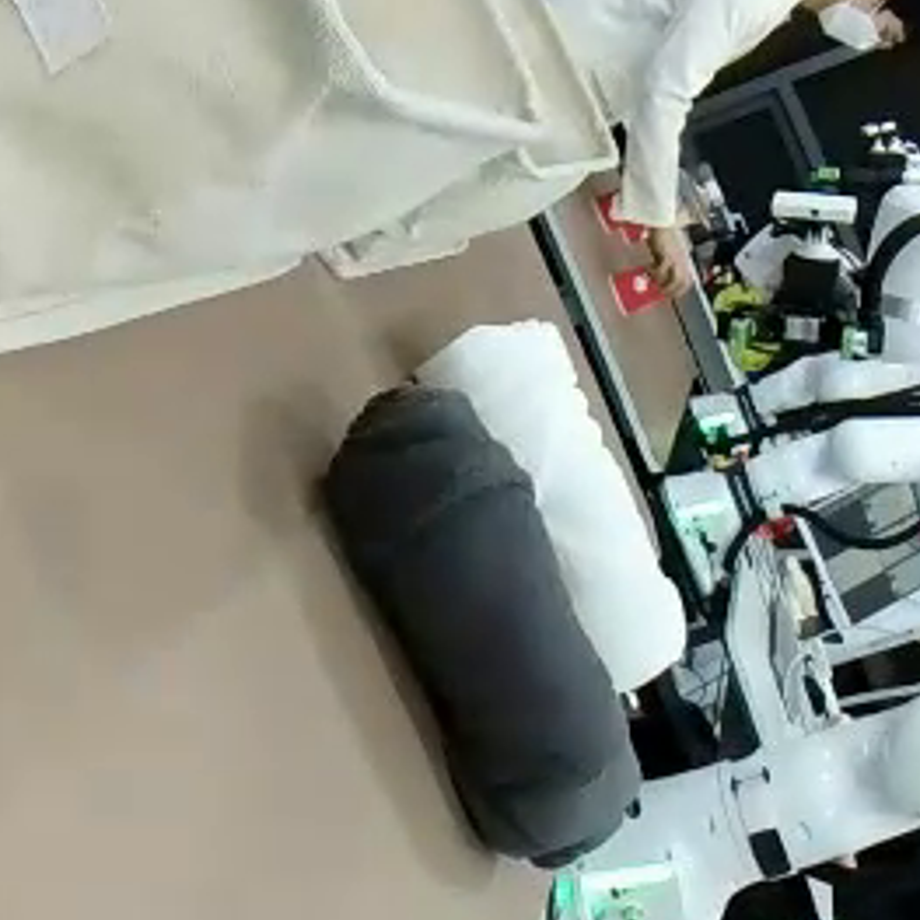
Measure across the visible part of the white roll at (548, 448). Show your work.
True span ≈ 21.0 cm
Edges: (474, 331), (680, 656)
Apparent span = √((680 - 474)² + (656 - 331)²) = 385 px
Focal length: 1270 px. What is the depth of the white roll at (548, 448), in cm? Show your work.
Depth = focal length × true span / apparent span = 1270 × 21.0 / 385 = 69.3 cm
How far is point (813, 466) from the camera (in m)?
2.065
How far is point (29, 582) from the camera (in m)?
0.323
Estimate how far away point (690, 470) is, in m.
2.214
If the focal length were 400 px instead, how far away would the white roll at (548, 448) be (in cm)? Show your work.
Depth = focal length × true span / apparent span = 400 × 21.0 / 385 = 21.8 cm
